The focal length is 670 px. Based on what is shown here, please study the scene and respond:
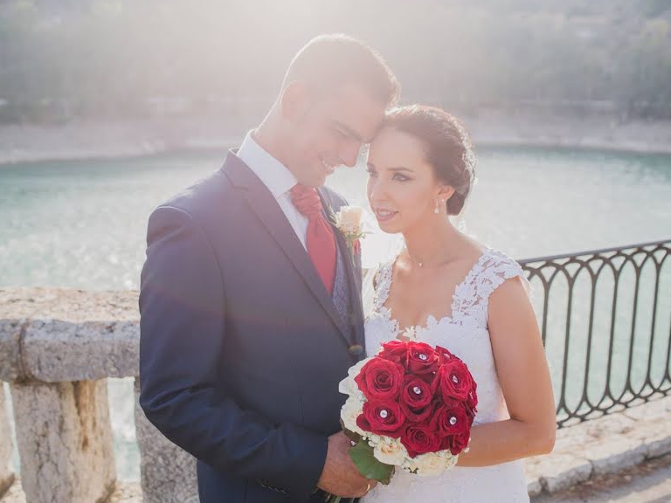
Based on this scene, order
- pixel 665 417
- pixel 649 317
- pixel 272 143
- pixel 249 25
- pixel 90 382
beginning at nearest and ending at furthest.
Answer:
1. pixel 272 143
2. pixel 90 382
3. pixel 665 417
4. pixel 649 317
5. pixel 249 25

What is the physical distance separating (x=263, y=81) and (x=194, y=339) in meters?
57.4

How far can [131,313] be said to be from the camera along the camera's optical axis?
7.68ft

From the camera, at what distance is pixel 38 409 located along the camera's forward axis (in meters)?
2.31

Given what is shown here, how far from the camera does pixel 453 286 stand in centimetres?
198

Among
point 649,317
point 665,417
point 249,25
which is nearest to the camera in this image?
point 665,417

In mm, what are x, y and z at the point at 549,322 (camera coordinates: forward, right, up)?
(14458, 4686, -1554)

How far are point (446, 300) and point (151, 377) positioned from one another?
2.86ft

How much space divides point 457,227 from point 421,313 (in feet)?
1.47

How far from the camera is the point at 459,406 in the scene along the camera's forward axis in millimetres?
1508

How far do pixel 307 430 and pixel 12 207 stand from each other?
2963 centimetres

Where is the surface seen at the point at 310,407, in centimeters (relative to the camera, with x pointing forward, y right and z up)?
(173, -6, -41)

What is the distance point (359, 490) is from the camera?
166 cm

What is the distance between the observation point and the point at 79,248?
22548 millimetres

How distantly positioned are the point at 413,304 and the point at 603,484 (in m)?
1.79

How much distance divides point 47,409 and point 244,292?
1087mm

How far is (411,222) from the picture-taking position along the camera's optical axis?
2.05 meters

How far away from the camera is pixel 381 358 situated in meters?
1.56

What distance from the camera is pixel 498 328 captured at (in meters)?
1.85

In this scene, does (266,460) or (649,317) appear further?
(649,317)

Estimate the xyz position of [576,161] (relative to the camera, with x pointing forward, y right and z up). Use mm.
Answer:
(44809, 16311, 6129)

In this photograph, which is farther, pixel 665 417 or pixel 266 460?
pixel 665 417

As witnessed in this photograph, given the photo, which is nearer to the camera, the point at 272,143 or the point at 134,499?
the point at 272,143
